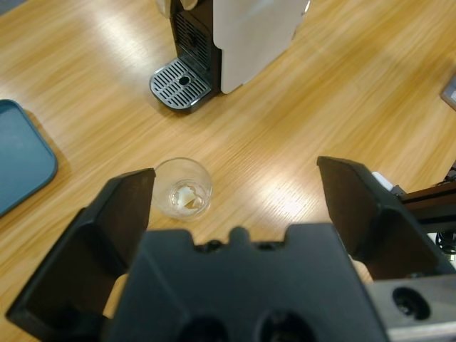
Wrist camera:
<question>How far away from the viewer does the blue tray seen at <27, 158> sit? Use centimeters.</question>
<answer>about 30.5 cm</answer>
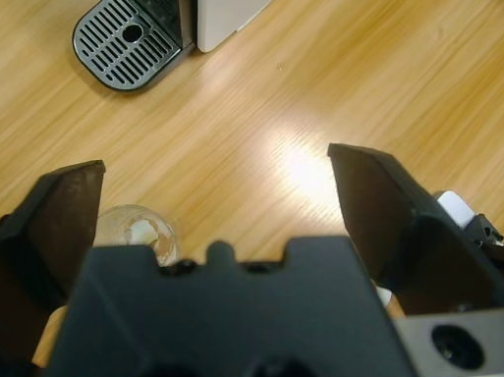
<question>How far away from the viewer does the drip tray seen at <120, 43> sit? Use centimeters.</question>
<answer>about 26.8 cm</answer>
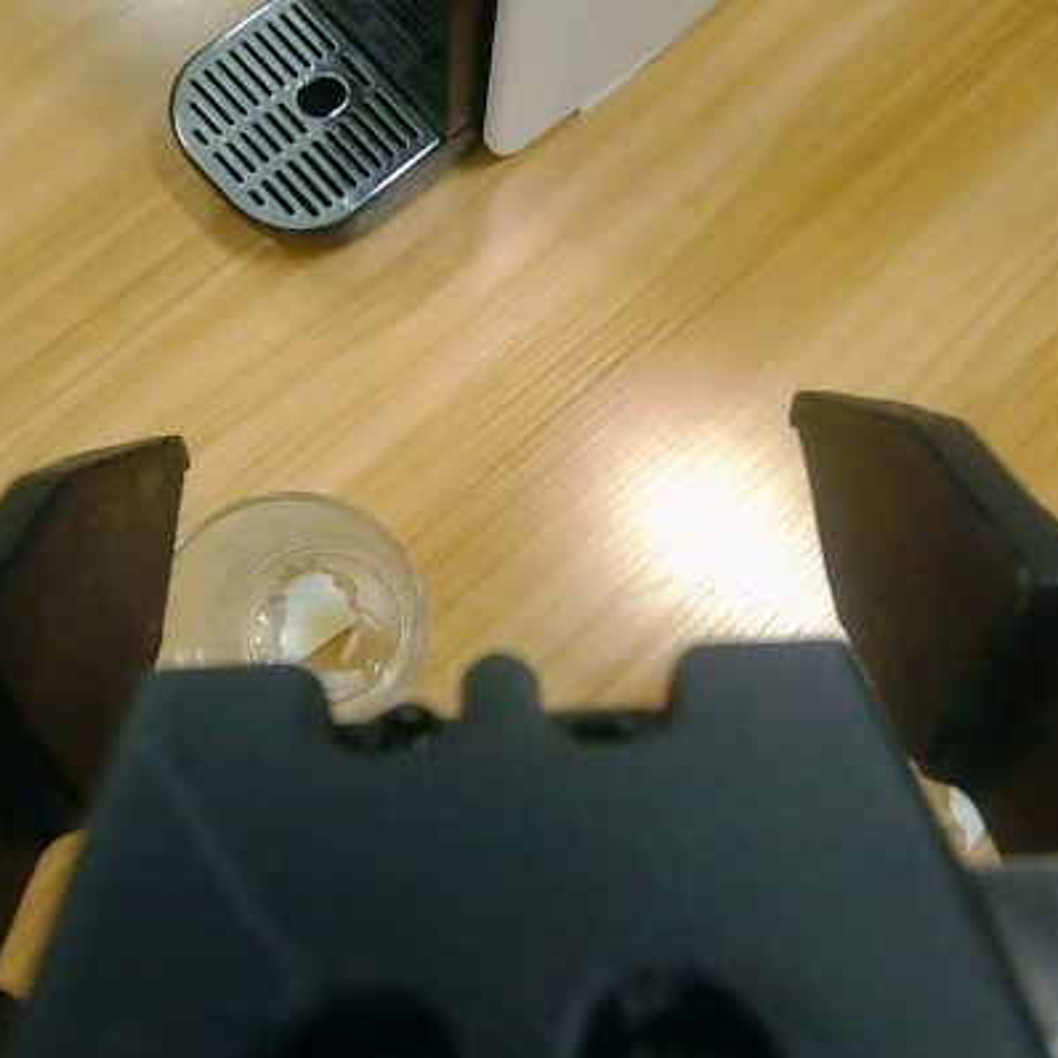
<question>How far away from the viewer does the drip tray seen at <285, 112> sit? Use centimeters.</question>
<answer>about 28.8 cm</answer>
